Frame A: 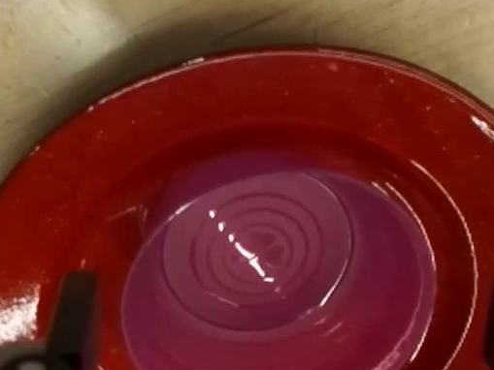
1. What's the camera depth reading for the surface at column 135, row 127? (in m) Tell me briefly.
Depth: 0.255 m.
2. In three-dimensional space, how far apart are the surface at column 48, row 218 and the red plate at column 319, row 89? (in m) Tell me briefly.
Roughly 0.111 m.
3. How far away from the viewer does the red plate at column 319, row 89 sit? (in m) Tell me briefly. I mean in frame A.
I'd say 0.260 m.
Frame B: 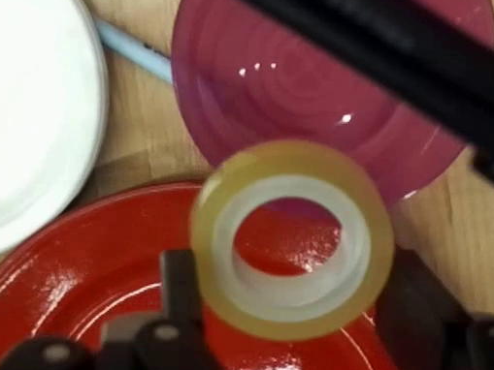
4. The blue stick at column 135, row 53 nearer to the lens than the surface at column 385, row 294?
No
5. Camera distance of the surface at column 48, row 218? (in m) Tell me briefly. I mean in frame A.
0.263 m, roughly.
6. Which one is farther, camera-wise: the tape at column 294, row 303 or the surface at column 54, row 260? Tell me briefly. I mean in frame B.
The surface at column 54, row 260, it's more distant.
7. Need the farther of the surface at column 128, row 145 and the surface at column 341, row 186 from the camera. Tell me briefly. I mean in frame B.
The surface at column 128, row 145 is further.
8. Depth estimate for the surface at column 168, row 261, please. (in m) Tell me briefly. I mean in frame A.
The depth is 0.288 m.
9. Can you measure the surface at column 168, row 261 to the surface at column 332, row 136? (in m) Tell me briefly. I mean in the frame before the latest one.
Around 0.082 m.
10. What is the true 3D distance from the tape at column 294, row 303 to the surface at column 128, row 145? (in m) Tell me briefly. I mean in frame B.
0.170 m or so.
